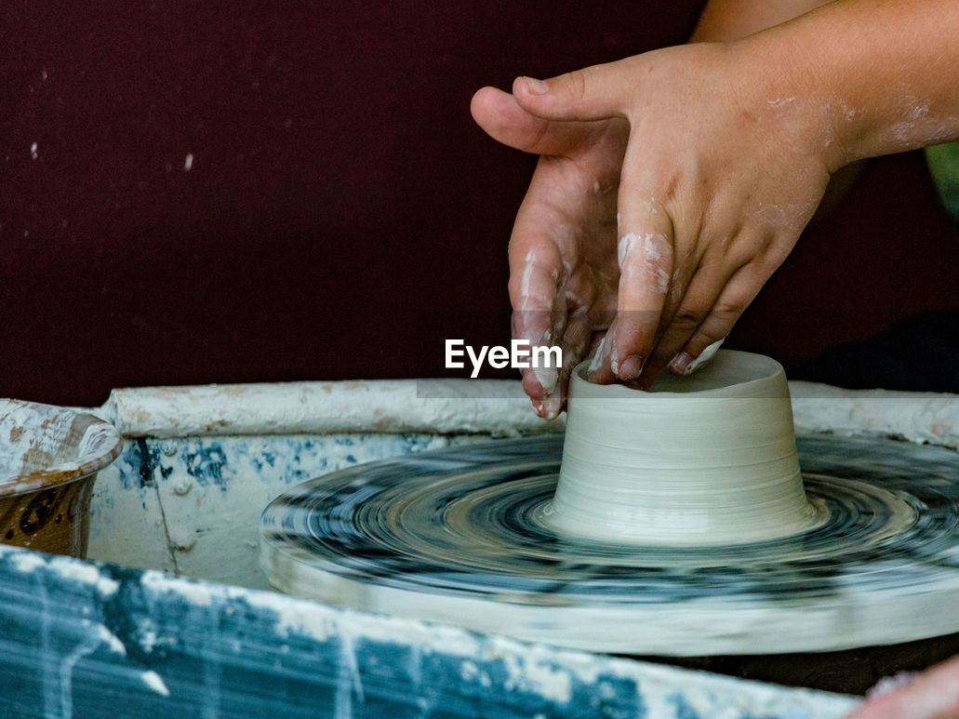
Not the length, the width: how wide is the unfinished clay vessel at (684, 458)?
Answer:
around 3.7 inches
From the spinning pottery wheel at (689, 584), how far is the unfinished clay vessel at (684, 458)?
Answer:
around 3.0 inches
